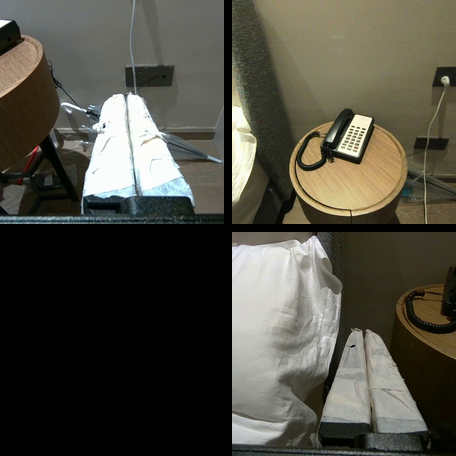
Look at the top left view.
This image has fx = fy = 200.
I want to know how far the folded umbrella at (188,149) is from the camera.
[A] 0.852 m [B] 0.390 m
A
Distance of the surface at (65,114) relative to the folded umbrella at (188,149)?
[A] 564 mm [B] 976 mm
A
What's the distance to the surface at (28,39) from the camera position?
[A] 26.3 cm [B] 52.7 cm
B
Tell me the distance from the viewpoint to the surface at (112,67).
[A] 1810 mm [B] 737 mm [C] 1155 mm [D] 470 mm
B
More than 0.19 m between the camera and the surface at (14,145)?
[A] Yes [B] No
A
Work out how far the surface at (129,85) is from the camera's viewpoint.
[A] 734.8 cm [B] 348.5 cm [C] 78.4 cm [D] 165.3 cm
C
